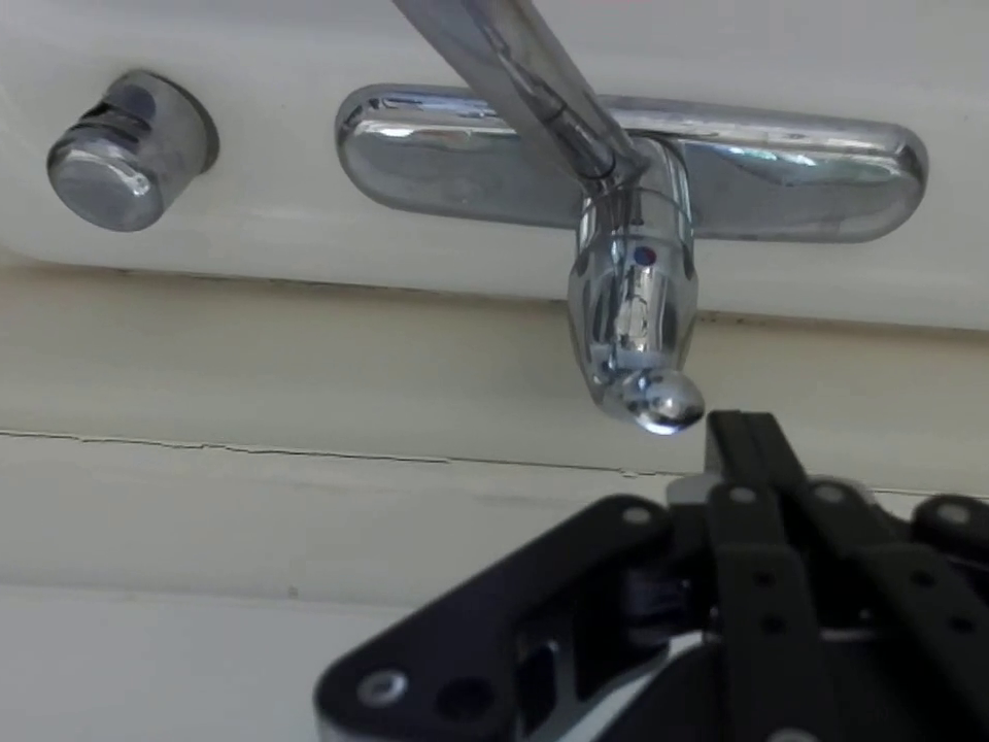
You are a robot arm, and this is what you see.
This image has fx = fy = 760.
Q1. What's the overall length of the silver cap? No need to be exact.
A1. roughly 68 mm

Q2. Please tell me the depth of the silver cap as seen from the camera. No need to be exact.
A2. roughly 289 mm

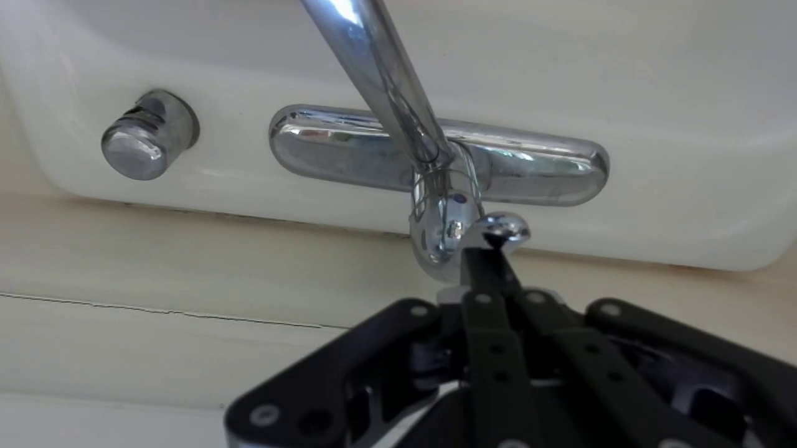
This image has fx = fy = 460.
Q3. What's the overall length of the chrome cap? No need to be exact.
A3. roughly 68 mm

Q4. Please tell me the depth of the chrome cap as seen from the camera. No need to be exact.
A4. roughly 295 mm

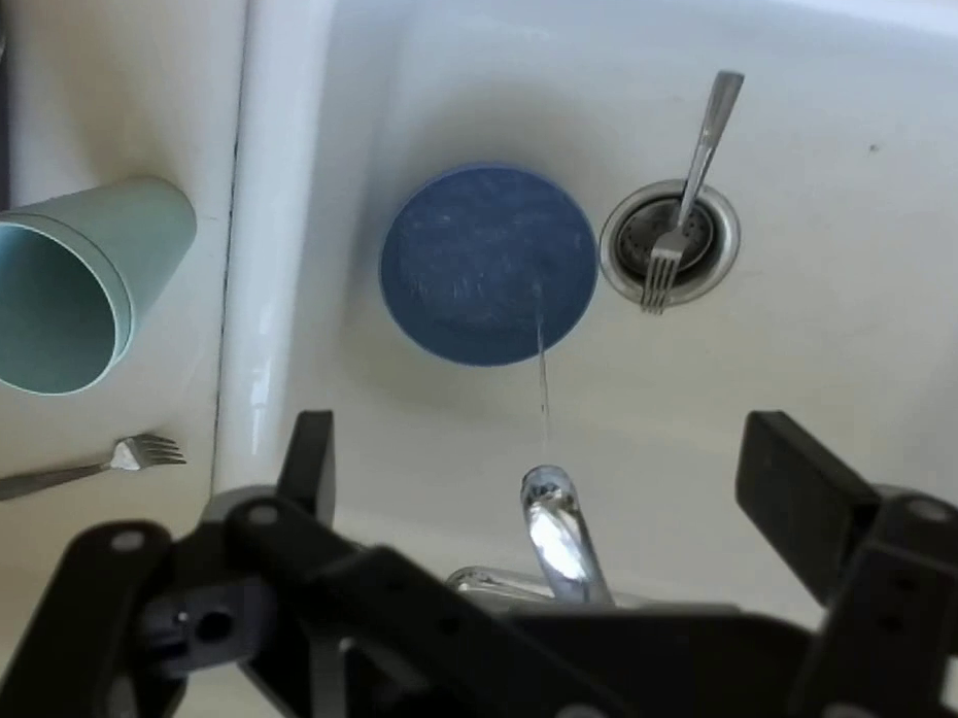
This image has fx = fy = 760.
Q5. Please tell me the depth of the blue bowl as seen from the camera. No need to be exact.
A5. roughly 592 mm

